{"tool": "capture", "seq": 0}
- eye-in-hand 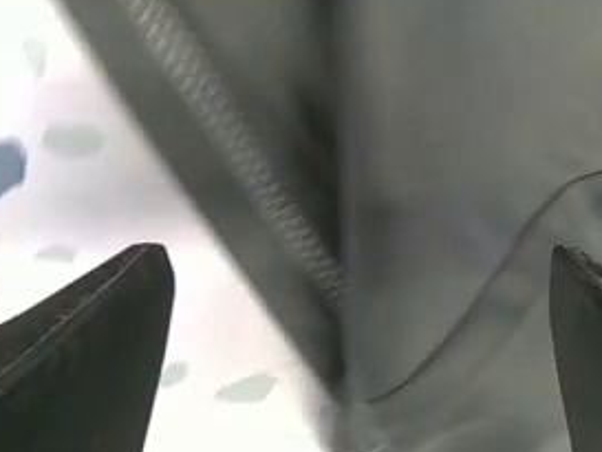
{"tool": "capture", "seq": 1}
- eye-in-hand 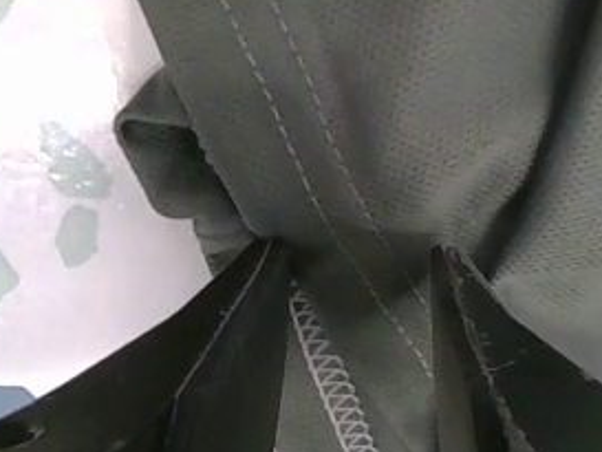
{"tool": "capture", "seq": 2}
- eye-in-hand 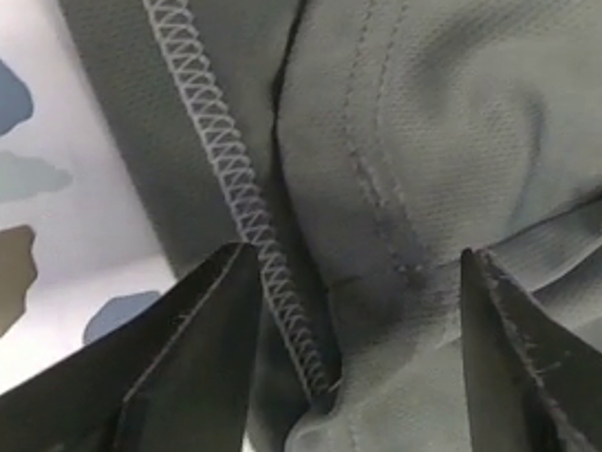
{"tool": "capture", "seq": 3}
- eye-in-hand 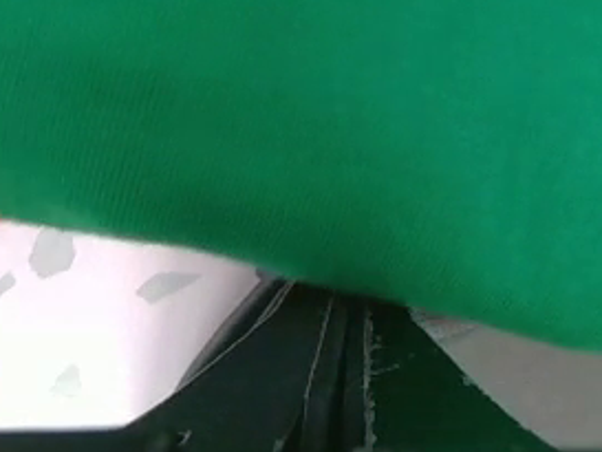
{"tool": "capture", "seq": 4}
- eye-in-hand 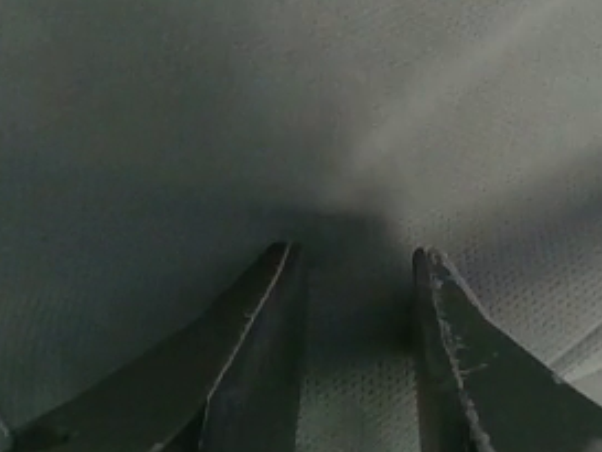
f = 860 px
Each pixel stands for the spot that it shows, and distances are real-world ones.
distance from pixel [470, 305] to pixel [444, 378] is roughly 2 centimeters
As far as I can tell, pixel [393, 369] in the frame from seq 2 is 17 centimeters from the camera.
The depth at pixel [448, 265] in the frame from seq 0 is 21 centimeters.
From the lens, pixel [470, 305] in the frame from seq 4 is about 11 centimeters away.
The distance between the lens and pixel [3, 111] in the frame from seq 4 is 13 centimeters.
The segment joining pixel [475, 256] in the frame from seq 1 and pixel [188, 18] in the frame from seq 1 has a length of 7 centimeters.
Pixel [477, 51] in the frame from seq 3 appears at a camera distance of 10 centimeters.
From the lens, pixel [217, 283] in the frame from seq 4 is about 15 centimeters away.
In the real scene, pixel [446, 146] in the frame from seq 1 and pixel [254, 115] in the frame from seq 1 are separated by 3 centimeters, point to point.
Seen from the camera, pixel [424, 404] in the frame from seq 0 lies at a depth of 23 centimeters.
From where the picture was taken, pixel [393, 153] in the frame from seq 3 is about 10 centimeters away.
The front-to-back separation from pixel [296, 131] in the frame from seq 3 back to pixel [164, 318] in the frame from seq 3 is 12 centimeters.
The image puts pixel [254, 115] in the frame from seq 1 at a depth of 14 centimeters.
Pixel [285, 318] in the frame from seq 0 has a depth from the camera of 21 centimeters.
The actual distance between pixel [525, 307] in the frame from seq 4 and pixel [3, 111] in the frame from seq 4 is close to 11 centimeters.
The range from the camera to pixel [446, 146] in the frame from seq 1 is 14 centimeters.
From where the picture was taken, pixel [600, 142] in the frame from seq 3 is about 10 centimeters away.
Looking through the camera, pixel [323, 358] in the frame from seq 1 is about 17 centimeters away.
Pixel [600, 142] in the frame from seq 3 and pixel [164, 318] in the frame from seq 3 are 14 centimeters apart.
